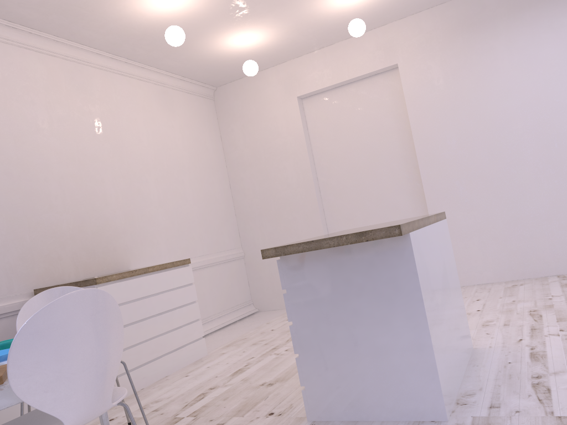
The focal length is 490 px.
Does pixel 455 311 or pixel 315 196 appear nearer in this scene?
pixel 455 311

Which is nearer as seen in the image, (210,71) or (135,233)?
(135,233)

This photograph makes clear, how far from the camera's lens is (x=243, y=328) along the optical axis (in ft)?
17.2

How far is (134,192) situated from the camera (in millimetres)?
4796

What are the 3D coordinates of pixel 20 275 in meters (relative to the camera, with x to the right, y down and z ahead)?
(-1.93, 0.46, 3.59)

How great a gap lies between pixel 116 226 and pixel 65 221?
544mm

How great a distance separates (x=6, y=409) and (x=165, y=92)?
12.5 ft

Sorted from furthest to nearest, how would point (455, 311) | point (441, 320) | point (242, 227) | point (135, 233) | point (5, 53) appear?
point (242, 227)
point (135, 233)
point (5, 53)
point (455, 311)
point (441, 320)

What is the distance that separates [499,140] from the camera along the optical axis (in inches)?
193

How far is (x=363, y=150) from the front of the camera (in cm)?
569

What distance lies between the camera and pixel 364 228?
2.63 metres

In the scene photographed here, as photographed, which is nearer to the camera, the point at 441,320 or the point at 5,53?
the point at 441,320

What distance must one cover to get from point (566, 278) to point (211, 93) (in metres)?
4.53

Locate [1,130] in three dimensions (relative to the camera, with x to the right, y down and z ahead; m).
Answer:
(-2.12, -0.62, 3.69)

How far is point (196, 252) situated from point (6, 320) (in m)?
2.28

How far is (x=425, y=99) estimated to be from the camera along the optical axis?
521 cm

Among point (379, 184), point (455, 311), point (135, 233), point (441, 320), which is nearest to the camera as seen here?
point (441, 320)

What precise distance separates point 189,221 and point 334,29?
8.57ft

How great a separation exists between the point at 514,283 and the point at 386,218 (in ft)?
4.87

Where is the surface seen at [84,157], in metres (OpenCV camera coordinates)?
(-1.76, -0.48, 4.33)

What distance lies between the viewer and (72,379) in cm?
148

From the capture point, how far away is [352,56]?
5548mm

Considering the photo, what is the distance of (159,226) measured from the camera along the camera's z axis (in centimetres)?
503
